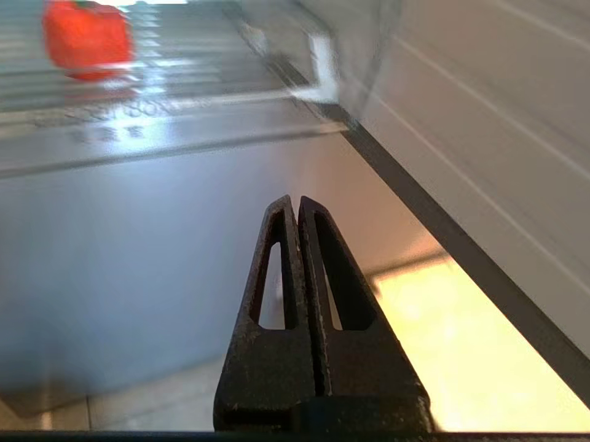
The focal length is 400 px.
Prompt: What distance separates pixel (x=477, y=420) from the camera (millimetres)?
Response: about 1068 mm

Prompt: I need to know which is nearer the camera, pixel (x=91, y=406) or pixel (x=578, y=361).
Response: pixel (x=578, y=361)

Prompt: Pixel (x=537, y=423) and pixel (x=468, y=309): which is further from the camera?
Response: pixel (x=468, y=309)

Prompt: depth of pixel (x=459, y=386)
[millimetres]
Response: about 1129 mm

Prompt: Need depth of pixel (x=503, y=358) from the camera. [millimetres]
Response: about 1227 mm

